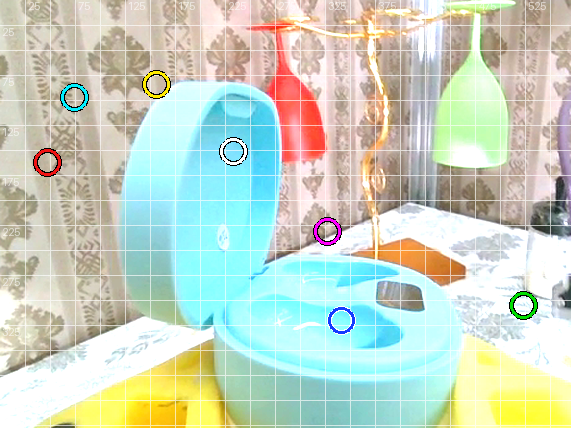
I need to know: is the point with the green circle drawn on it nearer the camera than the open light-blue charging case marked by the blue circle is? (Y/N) N
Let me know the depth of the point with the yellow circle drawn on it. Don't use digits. fifty-six centimetres
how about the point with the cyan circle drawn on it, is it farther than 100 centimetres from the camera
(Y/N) N
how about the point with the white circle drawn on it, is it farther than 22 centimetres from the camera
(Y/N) N
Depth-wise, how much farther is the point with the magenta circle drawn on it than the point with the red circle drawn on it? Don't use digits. thirty-one centimetres
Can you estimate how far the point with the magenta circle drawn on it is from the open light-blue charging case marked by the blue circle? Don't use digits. seventy-four centimetres
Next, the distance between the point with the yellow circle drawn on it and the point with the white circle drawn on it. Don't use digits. fifty-one centimetres
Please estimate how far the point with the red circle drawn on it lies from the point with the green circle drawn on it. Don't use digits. fifty-five centimetres
